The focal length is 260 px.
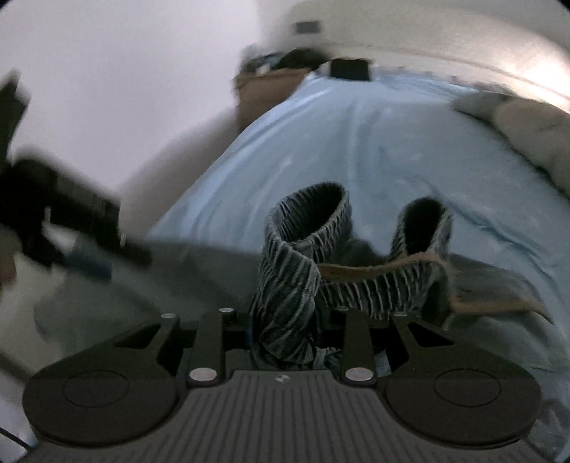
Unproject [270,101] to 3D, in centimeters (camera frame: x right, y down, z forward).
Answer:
(-5.6, -73.5, 132.2)

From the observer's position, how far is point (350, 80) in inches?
43.79

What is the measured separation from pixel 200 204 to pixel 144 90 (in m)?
0.68

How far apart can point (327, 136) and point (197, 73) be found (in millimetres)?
815

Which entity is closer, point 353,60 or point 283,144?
point 283,144

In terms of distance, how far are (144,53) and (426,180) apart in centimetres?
99.2

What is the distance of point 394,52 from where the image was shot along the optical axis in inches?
44.59

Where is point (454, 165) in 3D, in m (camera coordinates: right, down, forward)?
(0.376, -0.152, 0.470)

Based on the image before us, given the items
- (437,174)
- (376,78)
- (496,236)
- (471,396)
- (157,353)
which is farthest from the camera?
(376,78)

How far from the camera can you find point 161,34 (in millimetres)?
737

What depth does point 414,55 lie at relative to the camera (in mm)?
1095

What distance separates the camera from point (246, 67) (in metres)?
1.30

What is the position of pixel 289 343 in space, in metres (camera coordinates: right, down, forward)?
(0.004, 0.044, 0.102)

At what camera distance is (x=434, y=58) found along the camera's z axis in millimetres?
1052

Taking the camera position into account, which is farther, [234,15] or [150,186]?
[234,15]

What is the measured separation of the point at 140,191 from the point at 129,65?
1.571 ft

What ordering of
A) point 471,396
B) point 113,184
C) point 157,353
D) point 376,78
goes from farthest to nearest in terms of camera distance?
point 376,78, point 113,184, point 157,353, point 471,396

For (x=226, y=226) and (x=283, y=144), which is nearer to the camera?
(x=226, y=226)

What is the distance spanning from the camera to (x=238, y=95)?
1.35 meters

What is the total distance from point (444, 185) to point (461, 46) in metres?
1.29

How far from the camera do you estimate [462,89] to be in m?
0.97

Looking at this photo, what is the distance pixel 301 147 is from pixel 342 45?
3.780 ft

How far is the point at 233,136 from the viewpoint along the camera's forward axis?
56.08 inches
